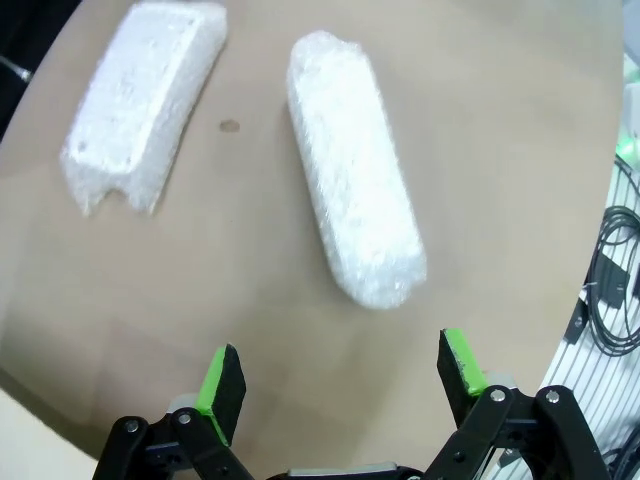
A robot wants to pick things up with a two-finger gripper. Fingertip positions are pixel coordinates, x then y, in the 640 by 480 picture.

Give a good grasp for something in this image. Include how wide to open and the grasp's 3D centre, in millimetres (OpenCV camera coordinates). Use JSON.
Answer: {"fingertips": [[291, 185], [402, 157]], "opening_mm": 76, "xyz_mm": [19, -47, 230]}

